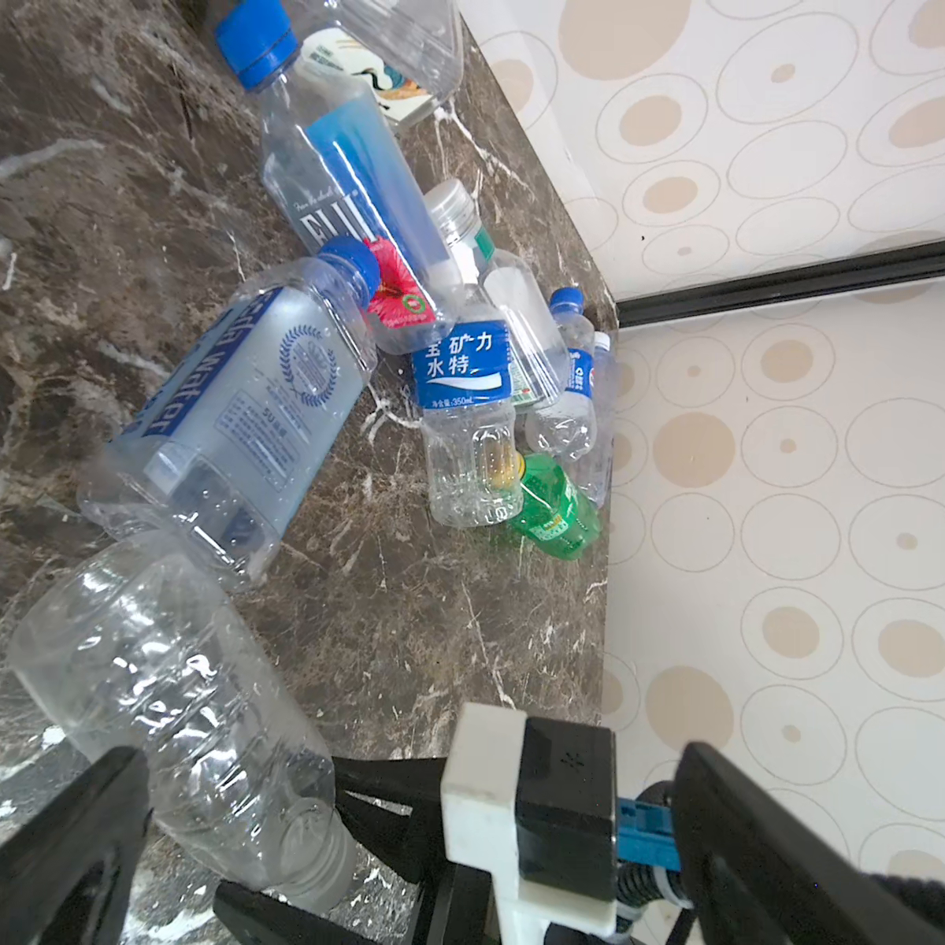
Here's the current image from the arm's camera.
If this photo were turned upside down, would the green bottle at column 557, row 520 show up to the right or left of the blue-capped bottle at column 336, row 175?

left

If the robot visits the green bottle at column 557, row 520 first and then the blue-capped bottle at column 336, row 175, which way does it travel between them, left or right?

left

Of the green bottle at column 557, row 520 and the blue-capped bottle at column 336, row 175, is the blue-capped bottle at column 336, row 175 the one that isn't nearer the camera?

no

